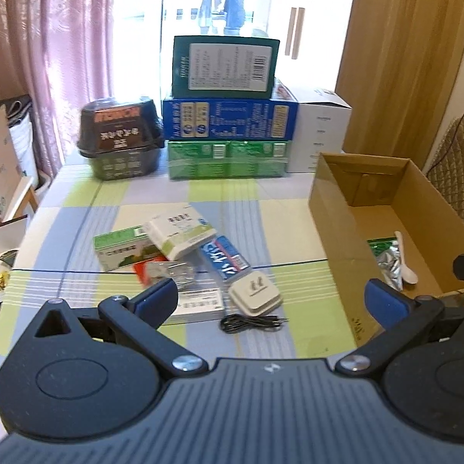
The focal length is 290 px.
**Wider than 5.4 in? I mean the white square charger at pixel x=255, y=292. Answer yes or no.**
No

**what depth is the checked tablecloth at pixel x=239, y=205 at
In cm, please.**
57.0 cm

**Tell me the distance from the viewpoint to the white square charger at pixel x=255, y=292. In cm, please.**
38.8 cm

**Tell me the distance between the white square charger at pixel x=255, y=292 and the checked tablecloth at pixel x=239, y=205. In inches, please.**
8.8 in

